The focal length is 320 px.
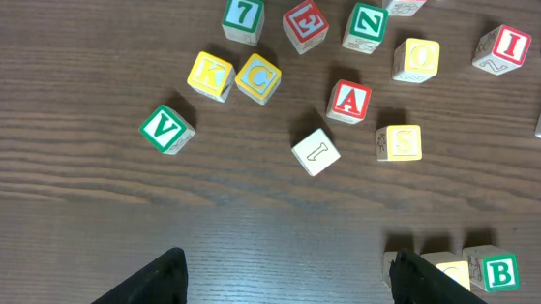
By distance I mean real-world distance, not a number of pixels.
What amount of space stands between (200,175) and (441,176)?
0.747ft

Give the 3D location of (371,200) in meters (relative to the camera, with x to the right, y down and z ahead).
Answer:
(0.095, 0.046, 0.291)

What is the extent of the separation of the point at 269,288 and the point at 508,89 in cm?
29.9

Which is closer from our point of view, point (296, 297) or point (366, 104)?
point (366, 104)

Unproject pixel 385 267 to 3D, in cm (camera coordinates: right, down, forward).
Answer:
(10.6, 10.7, 28.3)

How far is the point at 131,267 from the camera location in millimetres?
293

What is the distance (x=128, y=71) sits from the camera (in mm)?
300

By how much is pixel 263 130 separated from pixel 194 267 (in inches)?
5.59

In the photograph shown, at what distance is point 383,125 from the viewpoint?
0.293 m

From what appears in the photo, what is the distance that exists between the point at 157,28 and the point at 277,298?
0.905 ft

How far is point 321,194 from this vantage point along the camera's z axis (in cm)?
29.2

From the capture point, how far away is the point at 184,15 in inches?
11.84

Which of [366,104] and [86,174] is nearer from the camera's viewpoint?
[366,104]

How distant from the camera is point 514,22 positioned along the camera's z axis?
0.969 feet

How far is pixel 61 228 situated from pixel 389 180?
30.7cm

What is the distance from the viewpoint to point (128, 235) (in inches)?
11.56

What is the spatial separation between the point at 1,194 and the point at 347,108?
0.322 m

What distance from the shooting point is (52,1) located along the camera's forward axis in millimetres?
303

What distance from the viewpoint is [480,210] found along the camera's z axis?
11.38 inches

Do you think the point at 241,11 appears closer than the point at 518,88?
Yes

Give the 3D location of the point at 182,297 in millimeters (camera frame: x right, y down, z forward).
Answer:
(-26, 43, 94)
